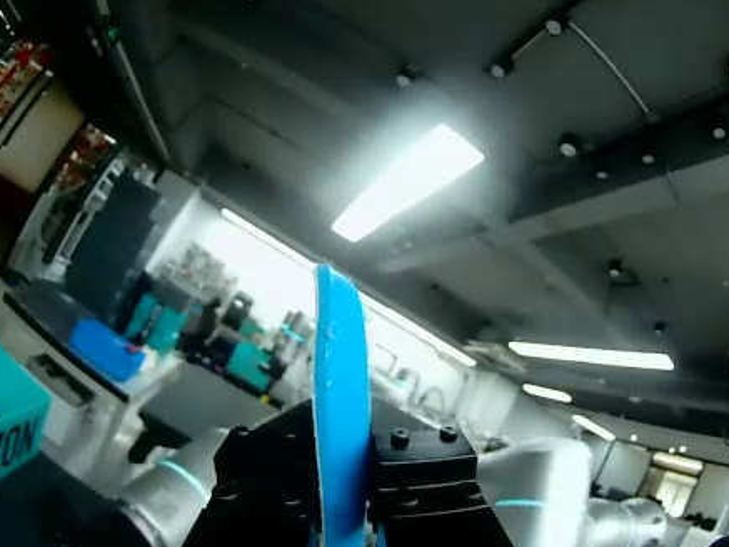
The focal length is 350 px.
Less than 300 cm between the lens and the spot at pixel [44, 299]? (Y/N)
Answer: Y
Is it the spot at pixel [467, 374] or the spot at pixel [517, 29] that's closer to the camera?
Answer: spot at pixel [517, 29]
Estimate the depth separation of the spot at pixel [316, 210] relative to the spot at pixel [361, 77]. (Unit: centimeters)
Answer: 213
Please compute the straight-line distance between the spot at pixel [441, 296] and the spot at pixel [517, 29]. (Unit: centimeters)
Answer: 381
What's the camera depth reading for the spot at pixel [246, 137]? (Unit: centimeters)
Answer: 368
